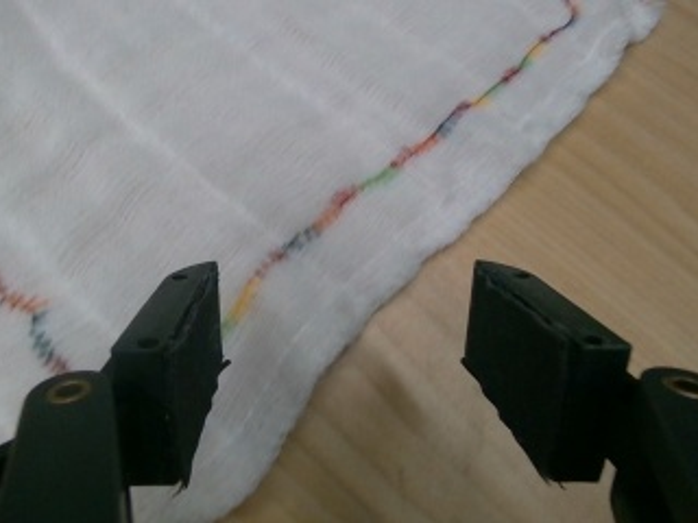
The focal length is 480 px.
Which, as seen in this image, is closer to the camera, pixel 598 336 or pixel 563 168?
pixel 598 336

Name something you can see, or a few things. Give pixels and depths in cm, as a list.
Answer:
- cloth [114, 140]: 14.2 cm

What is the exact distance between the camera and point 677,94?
0.650 feet

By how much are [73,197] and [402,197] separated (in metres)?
0.100

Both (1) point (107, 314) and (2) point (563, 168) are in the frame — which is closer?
(1) point (107, 314)

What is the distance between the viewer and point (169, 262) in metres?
0.129

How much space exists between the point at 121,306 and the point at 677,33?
0.809 ft

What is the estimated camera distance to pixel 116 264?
0.413 feet

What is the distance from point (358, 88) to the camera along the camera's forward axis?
17.0cm

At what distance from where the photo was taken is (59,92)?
146mm

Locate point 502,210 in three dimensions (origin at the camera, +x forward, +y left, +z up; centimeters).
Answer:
(15.8, -4.9, 1.7)

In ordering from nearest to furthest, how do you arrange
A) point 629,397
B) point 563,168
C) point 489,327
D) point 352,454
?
1. point 629,397
2. point 489,327
3. point 352,454
4. point 563,168

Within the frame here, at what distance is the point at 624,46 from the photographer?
0.205 metres

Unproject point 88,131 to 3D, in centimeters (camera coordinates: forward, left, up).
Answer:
(14.2, 8.2, 4.1)

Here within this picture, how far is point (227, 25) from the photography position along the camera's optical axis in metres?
0.172

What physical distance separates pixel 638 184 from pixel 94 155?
0.181 m

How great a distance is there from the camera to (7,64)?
14.7cm

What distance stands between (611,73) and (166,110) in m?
0.171
